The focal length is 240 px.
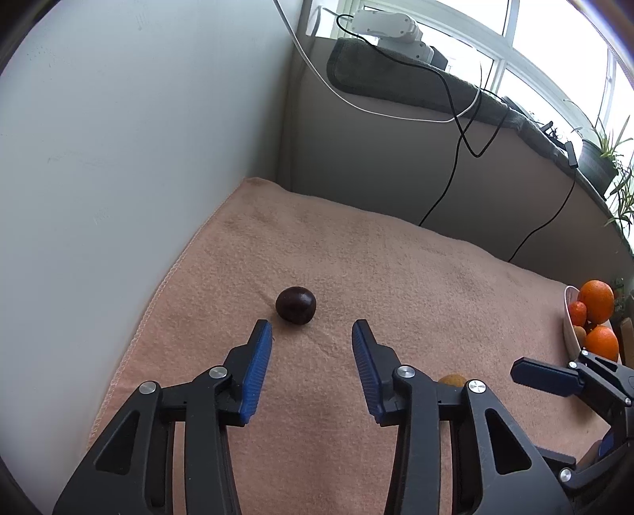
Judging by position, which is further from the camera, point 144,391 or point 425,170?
point 425,170

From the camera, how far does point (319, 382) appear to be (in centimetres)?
13.0

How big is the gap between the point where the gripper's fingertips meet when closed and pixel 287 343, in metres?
0.02

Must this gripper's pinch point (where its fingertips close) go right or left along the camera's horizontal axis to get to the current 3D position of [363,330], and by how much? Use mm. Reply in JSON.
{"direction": "right", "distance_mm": 24}

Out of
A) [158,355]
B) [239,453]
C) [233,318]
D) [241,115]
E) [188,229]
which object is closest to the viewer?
[239,453]

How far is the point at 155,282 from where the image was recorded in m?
0.14

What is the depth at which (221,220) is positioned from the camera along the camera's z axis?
200mm

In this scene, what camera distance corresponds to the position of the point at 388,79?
25.3 centimetres

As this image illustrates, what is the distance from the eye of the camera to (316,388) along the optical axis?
127 mm

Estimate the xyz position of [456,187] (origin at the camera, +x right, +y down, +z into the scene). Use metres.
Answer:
(0.236, -0.125, 0.336)

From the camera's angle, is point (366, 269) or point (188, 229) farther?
point (366, 269)

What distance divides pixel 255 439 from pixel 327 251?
0.15 metres

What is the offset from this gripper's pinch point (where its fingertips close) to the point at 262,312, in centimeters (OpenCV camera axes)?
(-3.2, -0.3, 2.3)

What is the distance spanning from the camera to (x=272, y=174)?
37.0 centimetres

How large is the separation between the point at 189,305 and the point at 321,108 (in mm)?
319

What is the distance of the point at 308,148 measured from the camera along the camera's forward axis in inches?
14.02

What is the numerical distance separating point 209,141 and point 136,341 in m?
0.15

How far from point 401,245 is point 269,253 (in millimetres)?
126

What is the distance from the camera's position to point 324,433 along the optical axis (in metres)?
0.11

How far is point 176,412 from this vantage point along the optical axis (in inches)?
2.32

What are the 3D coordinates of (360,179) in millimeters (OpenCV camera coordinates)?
(78, -136, 371)

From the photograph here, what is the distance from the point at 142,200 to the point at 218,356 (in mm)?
98

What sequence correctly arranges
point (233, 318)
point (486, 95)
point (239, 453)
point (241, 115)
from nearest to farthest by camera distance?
point (239, 453) < point (233, 318) < point (241, 115) < point (486, 95)

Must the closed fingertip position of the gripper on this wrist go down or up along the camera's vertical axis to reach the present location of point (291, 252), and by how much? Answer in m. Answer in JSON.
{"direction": "up", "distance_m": 0.043}

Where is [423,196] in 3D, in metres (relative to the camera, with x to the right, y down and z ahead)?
(0.183, -0.110, 0.362)

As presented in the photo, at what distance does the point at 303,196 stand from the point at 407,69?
0.793 ft
